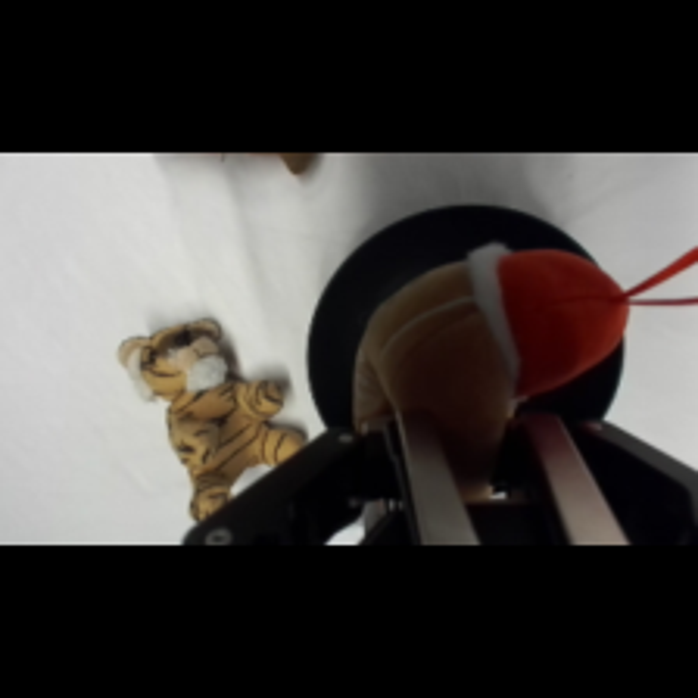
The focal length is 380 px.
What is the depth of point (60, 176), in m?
0.27
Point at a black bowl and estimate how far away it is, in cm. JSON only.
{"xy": [350, 313], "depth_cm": 24.1}
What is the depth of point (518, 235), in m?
0.20
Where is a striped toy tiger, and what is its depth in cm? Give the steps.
Position in the image: (210, 406)
Opposite edges: (183, 326), (248, 468)
Apparent span = √((248 − 183)² + (468 − 326)²) = 156 px
Actual span ≈ 11.5 cm
Distance = focal length × actual span ÷ apparent span = 380 × 11.5 ÷ 156 = 28.0 cm
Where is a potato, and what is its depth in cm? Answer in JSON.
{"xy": [453, 350], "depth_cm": 11.3}
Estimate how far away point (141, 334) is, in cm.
29.9
